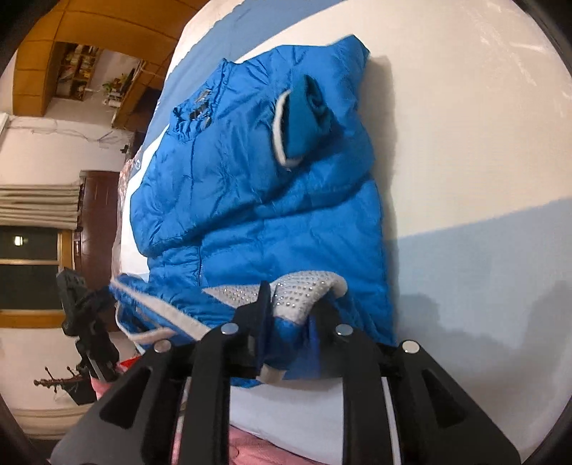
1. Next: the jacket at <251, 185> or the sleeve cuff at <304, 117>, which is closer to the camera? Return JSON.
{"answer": "sleeve cuff"}
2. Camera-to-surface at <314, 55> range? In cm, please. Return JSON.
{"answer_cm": 16.2}
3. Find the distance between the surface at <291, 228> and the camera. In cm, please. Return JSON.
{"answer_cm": 18.7}
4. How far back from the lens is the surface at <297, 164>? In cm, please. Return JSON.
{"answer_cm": 16.9}
